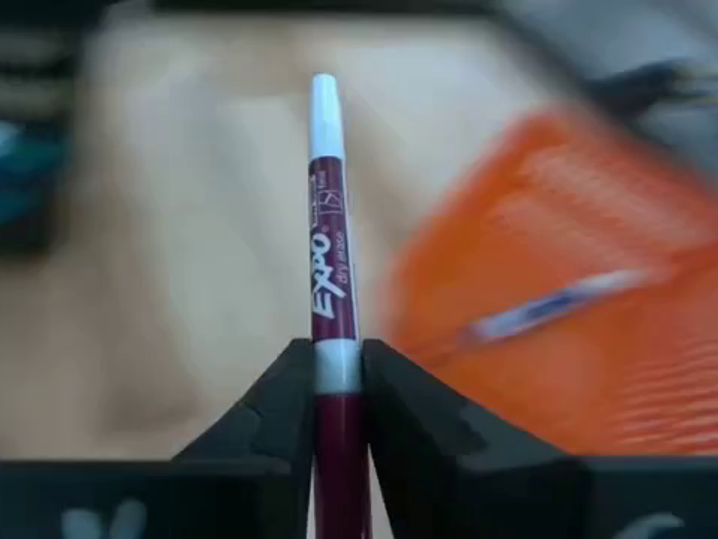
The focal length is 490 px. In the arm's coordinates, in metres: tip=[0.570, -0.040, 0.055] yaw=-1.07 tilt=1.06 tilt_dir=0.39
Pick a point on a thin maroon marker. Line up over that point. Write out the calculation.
Thin maroon marker: at (328, 225)
Where the gripper would land: (338, 356)
Offset right in the picture ≈ -0.005 m
Offset up in the picture ≈ 0.027 m
Picture right, in the arm's axes = (cos(yaw), sin(yaw)) = (cos(-1.07), sin(-1.07)) = (0.480, -0.877)
Picture up, in the arm's axes = (-sin(yaw), cos(yaw)) = (0.877, 0.480)
Move = offset right × picture right + offset up × picture up = -0.005 × (0.480, -0.877) + 0.027 × (0.877, 0.480) = (0.021, 0.017) m
Goal = tip + move = (0.570, -0.040) + (0.021, 0.017) = (0.591, -0.023) m
Distance to move = √(0.021² + 0.017²) = 0.027 m
Lined up before moving (within 0.02 m)? 0.027 ≥ 0.02, so no
